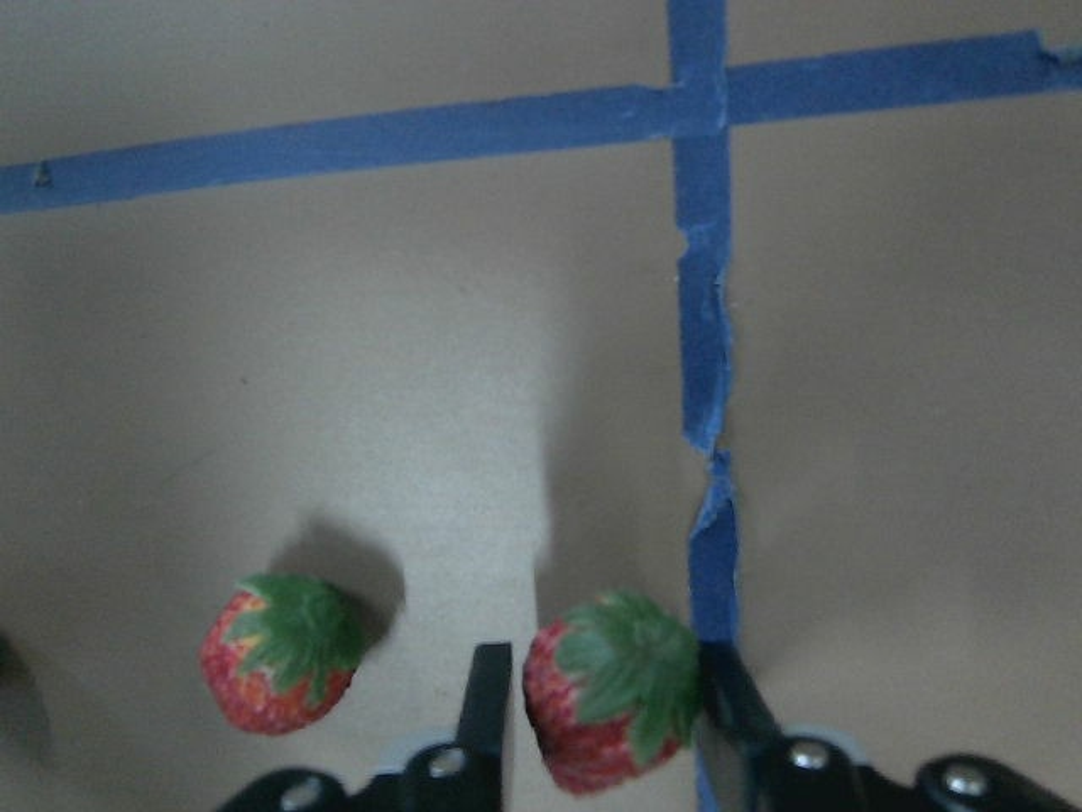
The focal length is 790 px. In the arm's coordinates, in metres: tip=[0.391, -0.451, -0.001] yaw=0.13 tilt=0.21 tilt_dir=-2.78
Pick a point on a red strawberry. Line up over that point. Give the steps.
Red strawberry: pixel (611, 675)
Going straight down, the gripper lands at: (603, 691)
Offset right in the picture ≈ 0.005 m
Offset up in the picture ≈ 0.017 m
Picture right, in the arm's axes = (cos(yaw), sin(yaw)) = (cos(0.13), sin(0.13)) = (0.992, 0.130)
Picture up, in the arm's axes = (-sin(yaw), cos(yaw)) = (-0.130, 0.992)
Move = offset right * picture right + offset up * picture up = 0.005 * (0.992, 0.130) + 0.017 * (-0.130, 0.992) = (0.003, 0.018) m
Target = tip + move = (0.391, -0.451) + (0.003, 0.018) = (0.394, -0.433) m
Distance to move = sqrt(0.003^2 + 0.018^2) = 0.018 m
Lined up already (within 0.02 m)? 0.018 < 0.02, so yes
